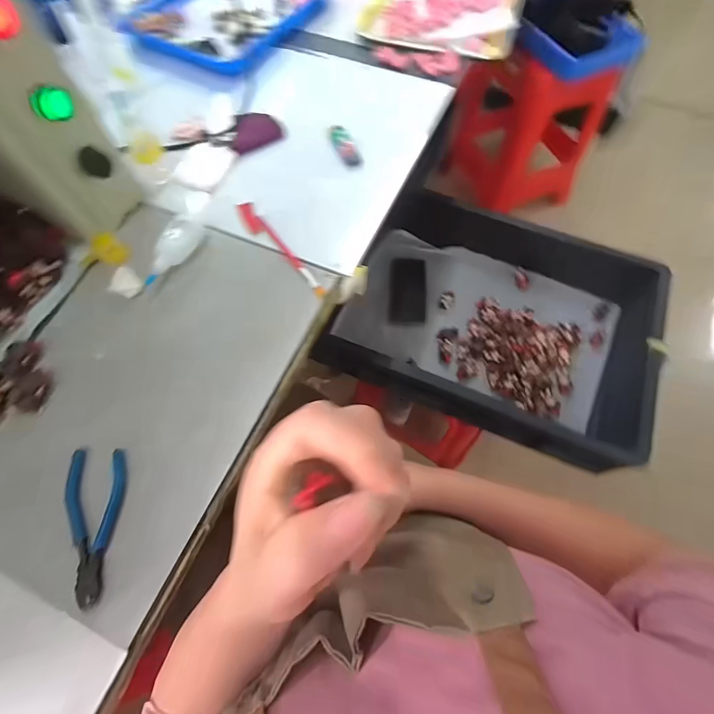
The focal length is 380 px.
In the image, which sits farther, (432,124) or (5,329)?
(432,124)

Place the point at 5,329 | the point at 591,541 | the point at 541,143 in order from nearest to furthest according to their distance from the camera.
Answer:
1. the point at 591,541
2. the point at 5,329
3. the point at 541,143

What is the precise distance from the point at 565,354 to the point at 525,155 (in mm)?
919

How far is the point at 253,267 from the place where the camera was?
0.46m

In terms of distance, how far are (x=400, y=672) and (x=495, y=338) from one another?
0.62 m

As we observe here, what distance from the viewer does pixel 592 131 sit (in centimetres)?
125.3

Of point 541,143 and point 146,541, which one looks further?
point 541,143

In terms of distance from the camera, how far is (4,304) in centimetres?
39.9

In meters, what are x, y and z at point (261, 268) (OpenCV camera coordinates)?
(-0.117, -0.109, 0.459)

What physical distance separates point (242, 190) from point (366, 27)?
16.52 inches

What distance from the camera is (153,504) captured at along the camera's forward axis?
0.37 meters

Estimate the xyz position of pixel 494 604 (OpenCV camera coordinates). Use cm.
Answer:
(7.8, 14.1, 21.4)

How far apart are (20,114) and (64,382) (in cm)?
25.2

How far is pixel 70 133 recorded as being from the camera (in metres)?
0.39

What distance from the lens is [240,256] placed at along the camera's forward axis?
458mm

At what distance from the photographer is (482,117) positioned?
53.24 inches

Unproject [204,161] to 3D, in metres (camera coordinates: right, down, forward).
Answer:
(-0.211, -0.270, 0.518)

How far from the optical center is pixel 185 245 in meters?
0.45

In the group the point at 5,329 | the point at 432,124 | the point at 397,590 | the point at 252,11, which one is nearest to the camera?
the point at 397,590

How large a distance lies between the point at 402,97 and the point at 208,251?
38.3 cm

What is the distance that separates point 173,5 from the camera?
0.63 metres

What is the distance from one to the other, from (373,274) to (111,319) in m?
0.54

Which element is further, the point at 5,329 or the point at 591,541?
the point at 5,329
